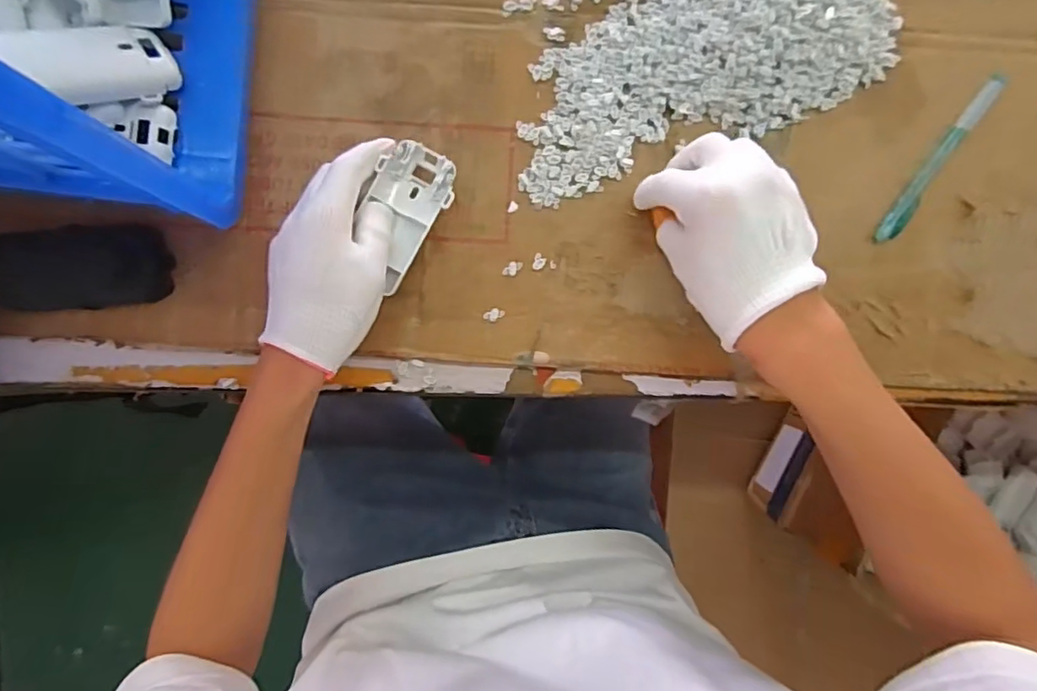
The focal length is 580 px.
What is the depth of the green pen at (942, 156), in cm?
38.2
